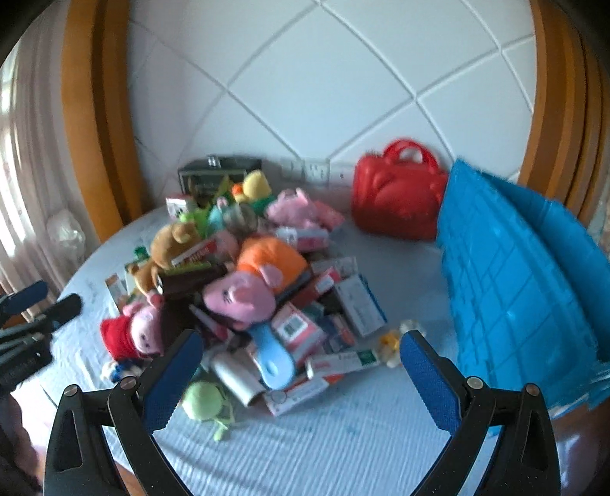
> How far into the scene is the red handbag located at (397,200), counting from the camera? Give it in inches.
~24.0 in
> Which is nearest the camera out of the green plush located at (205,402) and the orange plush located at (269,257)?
The green plush
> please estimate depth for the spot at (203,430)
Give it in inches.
~10.6 in
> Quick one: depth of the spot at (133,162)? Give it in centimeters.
~75.2 cm
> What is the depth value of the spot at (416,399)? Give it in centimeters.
~32.1 cm
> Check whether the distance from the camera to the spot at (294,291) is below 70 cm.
Yep
